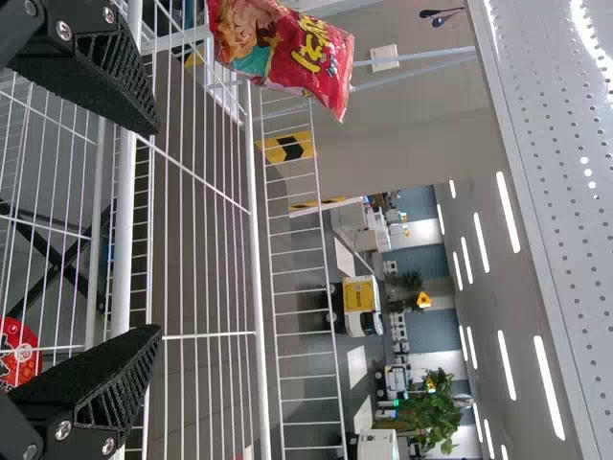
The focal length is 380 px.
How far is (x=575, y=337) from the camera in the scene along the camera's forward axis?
40.4cm

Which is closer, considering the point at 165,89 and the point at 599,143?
the point at 599,143

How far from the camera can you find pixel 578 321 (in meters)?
0.407

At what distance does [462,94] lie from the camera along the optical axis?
61.12 inches

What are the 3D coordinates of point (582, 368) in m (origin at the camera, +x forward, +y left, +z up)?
(0.396, -0.288, -0.150)

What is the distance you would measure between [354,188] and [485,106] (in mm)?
876

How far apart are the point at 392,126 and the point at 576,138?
120.1 centimetres

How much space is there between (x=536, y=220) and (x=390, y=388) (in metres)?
8.360

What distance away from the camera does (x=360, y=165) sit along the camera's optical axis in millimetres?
1940

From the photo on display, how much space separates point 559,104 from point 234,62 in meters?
0.416

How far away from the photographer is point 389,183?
7.228 ft

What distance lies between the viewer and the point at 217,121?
92.5 centimetres

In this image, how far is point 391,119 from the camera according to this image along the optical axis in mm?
1618

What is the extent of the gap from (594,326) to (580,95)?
28.0 cm

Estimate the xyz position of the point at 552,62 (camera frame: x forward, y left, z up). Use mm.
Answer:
(482, -311, 213)

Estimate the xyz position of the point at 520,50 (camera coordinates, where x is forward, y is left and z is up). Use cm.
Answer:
(49.6, -27.8, 23.6)

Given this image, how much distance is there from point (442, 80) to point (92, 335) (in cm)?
156.8

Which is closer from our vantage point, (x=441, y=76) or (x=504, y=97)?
(x=504, y=97)

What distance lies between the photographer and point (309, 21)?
519mm

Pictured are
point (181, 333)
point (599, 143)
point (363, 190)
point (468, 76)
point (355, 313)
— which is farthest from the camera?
point (355, 313)

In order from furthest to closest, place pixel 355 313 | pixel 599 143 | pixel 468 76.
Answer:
1. pixel 355 313
2. pixel 468 76
3. pixel 599 143

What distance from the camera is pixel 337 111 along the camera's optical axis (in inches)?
19.71

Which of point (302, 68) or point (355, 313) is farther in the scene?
point (355, 313)
